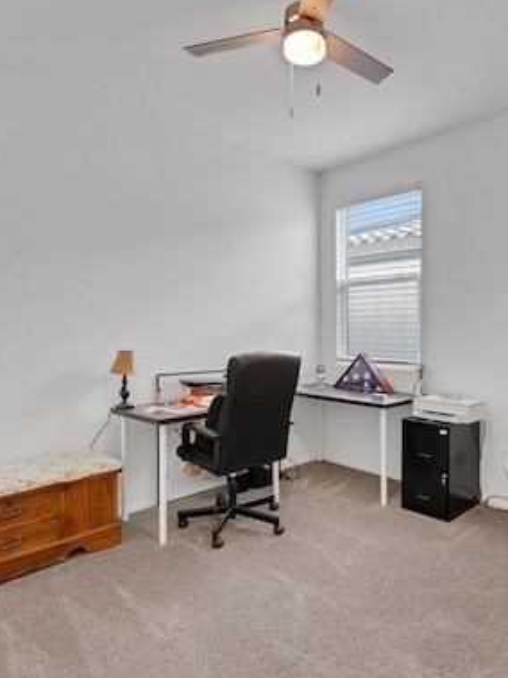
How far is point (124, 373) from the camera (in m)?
3.299
